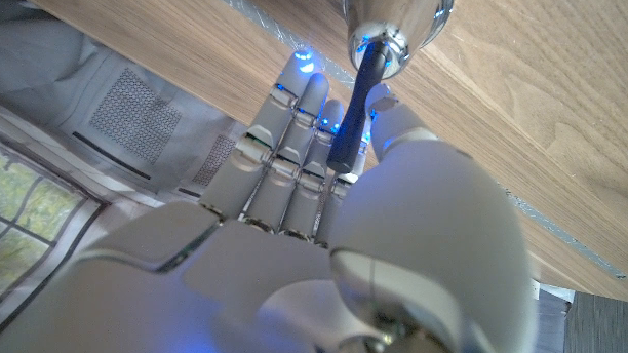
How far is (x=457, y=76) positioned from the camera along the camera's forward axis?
0.641 feet

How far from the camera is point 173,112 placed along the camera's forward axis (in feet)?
1.376

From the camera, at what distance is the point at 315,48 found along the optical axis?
0.741ft

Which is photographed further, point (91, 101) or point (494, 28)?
point (91, 101)

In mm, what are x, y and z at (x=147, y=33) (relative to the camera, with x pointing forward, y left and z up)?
(306, 222, 176)

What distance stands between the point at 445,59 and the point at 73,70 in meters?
0.530

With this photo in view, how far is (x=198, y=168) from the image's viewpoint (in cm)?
40.7

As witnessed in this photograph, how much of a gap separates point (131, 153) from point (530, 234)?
2.330 feet

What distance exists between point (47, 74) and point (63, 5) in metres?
0.103

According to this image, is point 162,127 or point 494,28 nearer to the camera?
point 494,28

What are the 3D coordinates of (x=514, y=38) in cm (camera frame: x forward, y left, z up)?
(15.6, -13.5, 8.6)

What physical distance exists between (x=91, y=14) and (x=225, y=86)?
0.191m

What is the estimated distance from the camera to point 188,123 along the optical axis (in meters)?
0.428

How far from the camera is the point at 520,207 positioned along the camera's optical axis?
1.127 feet

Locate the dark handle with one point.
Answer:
[352, 105]

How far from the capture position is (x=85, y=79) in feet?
1.202

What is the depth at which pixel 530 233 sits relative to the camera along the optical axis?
0.407m

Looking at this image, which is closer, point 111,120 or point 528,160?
point 528,160
